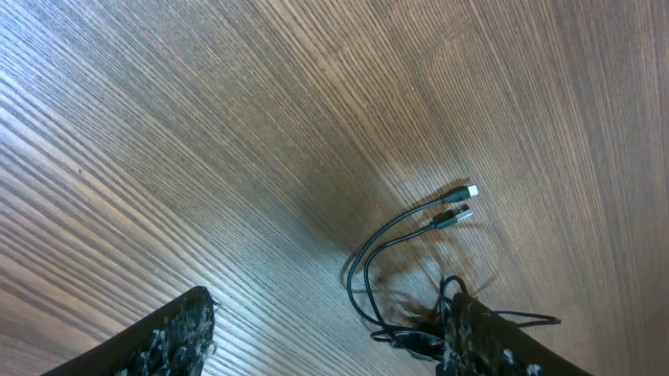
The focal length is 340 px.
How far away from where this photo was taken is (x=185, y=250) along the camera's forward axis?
9.11 inches

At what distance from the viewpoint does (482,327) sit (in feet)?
0.262

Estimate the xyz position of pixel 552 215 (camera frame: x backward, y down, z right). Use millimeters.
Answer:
(-307, 24, 198)

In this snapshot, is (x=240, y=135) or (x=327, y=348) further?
(x=327, y=348)

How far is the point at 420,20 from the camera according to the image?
20.0 cm

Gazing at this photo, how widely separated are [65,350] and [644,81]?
484 millimetres

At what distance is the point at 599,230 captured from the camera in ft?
1.092

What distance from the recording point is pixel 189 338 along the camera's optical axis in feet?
0.281

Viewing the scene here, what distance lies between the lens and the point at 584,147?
27.8cm

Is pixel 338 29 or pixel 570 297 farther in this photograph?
pixel 570 297

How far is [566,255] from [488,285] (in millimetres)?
87

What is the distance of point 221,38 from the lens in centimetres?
17.9

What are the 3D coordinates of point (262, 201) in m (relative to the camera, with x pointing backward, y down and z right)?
(-0.229, 0.008, -0.049)

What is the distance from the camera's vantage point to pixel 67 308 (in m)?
0.231

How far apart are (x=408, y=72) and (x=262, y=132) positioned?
0.098 metres

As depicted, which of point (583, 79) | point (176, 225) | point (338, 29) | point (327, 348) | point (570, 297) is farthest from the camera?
point (570, 297)

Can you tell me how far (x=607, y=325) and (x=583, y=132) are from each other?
0.304 meters
